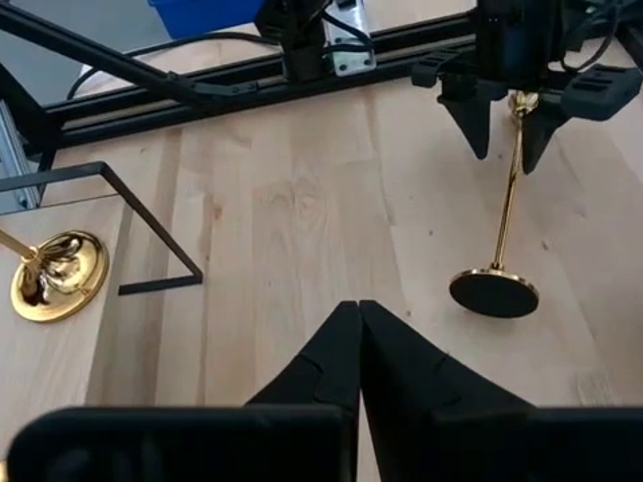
Input: Which is farther from the spot the photo was taken from, the surface at [498, 192] or the surface at [394, 30]?
Output: The surface at [394, 30].
Input: Of the surface at [153, 356] and the surface at [111, 209], which one is farther from the camera?
Output: The surface at [153, 356].
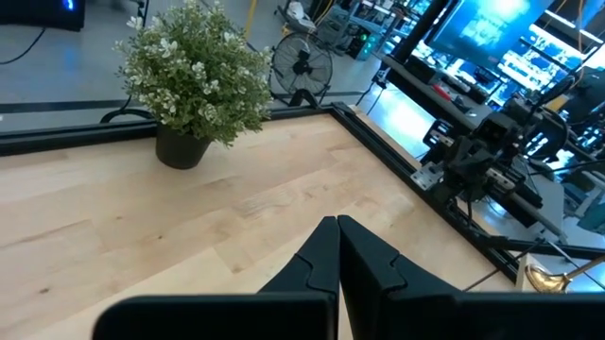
Input: Which is farther from the spot the photo was taken from, the surface at [528, 247] or the surface at [63, 223]?
Output: The surface at [528, 247].
Input: Of the surface at [319, 32] and the surface at [233, 183], which one is farther from the camera?
Output: The surface at [319, 32].
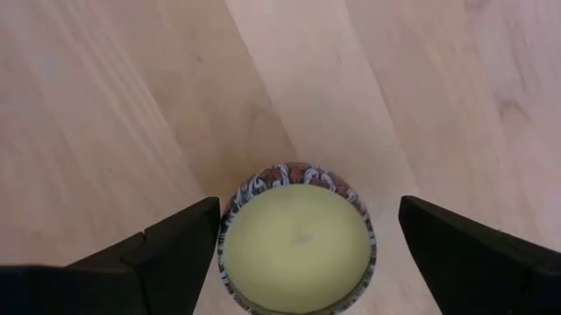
Input: Which is farther from the spot the photo was taken from, the surface at [307, 206] or the surface at [521, 174]?
Output: The surface at [521, 174].
Input: Of the surface at [278, 265] and the surface at [228, 195], which one is farther from the camera?
Output: The surface at [228, 195].
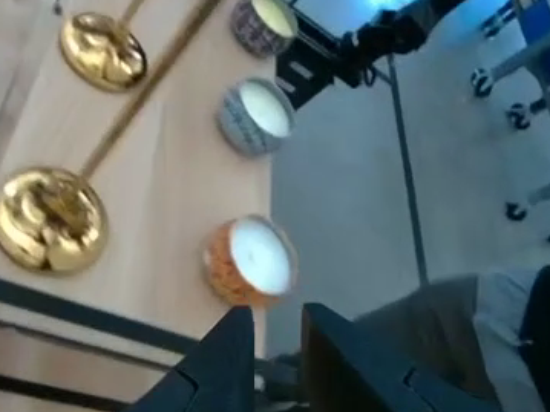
Input: Which is farther from the spot the photo was taken from, the surface at [495, 77] or the surface at [37, 253]?
Output: The surface at [495, 77].
